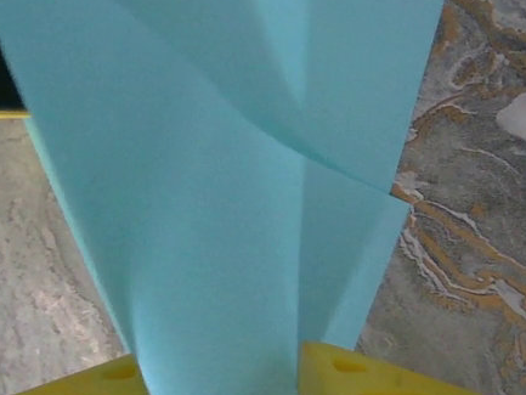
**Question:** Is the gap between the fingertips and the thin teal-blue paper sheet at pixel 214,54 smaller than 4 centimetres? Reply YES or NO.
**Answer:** NO

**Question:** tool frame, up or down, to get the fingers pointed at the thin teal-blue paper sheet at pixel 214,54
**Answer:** up

